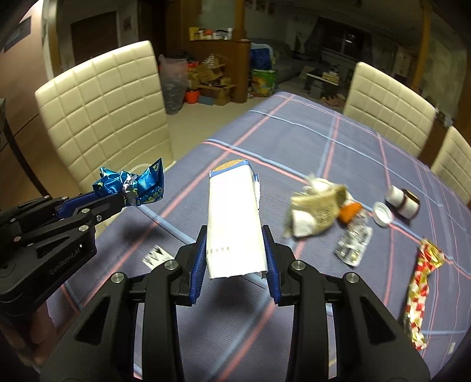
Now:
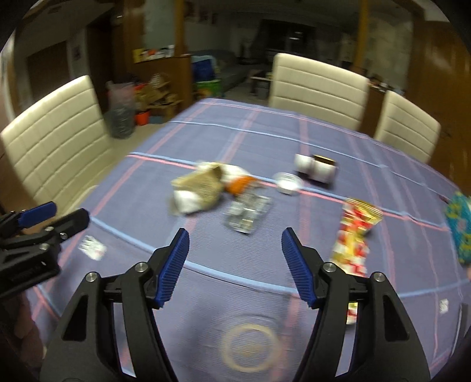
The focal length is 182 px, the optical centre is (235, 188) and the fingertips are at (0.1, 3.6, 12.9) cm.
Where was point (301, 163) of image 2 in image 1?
[396, 196]
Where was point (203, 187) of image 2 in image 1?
[323, 212]
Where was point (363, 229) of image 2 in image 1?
[428, 271]
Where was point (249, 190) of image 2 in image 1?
[359, 219]
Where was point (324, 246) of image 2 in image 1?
[402, 283]
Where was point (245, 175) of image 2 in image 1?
[356, 201]
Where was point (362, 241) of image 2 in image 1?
[426, 282]
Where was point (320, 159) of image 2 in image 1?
[410, 196]
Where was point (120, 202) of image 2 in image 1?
[201, 204]
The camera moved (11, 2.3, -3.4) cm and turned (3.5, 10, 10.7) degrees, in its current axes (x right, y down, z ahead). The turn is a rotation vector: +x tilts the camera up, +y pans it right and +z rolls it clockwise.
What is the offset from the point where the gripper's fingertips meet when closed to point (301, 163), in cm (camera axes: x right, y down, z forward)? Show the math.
In image 1: (396, 196)
Lens distortion: too large to triangulate
Estimated depth ~ 28.8 cm
Right of the camera ~ 11.1 cm
Down from the camera ~ -4.2 cm
From the fingertips = (right, down, depth) - fingertips = (11.1, -4.2, 28.8) - (0.1, 3.6, 12.9) = (11.0, -7.8, 15.9) cm
Is that point where the fingertips would close? no
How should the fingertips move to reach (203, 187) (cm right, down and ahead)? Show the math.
In image 1: (323, 212)
Lens distortion: too large to triangulate
Estimated depth ~ 23.2 cm
Right of the camera = (x - centre x) * depth / focal length = (203 - 235) * 23.2 / 182 = -4.1 cm
Down from the camera = (y - centre y) * depth / focal length = (187 - 188) * 23.2 / 182 = -0.1 cm
From the fingertips = (right, down, depth) - fingertips = (-4.1, -0.1, 23.2) - (0.1, 3.6, 12.9) = (-4.2, -3.7, 10.3) cm
Is that point where the fingertips would close? no
